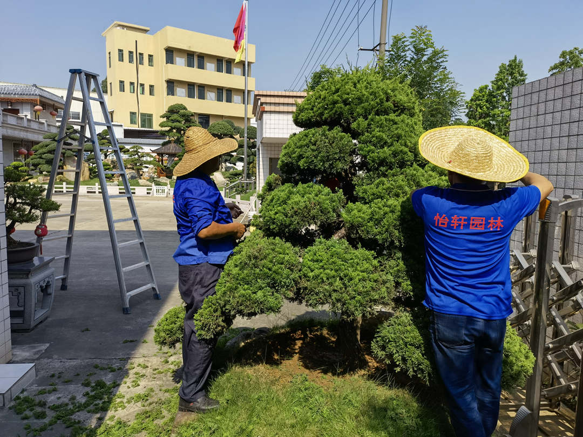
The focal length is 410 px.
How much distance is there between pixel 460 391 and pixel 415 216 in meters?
1.08

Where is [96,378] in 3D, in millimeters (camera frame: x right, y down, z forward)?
(-1682, 1380, 3518)

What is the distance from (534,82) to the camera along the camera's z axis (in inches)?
187

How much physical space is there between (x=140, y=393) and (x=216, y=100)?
47.1 m

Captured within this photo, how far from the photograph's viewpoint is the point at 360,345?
350cm

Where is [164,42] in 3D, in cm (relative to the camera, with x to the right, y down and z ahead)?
(-1334, -1857, 4300)

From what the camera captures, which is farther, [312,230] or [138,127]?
[138,127]

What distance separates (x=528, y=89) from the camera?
15.9ft

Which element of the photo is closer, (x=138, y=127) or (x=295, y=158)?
(x=295, y=158)

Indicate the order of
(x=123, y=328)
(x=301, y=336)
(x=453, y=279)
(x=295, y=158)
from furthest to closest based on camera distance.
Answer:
(x=123, y=328) > (x=301, y=336) > (x=295, y=158) > (x=453, y=279)

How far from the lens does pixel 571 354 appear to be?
3.14 metres

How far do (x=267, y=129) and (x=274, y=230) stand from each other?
968 cm

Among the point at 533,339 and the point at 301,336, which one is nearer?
the point at 533,339

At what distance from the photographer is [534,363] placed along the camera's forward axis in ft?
8.42

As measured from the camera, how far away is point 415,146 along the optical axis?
295cm

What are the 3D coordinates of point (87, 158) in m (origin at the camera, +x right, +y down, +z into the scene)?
(-6.58, -1.92, 13.15)

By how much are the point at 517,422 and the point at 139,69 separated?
159 feet

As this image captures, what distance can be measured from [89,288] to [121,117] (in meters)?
43.0

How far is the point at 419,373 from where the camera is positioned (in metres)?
2.45

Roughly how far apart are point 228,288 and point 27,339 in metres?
2.95

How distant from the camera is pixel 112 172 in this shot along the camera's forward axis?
209 inches

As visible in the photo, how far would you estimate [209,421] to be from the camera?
2668 mm

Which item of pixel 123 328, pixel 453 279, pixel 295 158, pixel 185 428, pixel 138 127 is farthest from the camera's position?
pixel 138 127
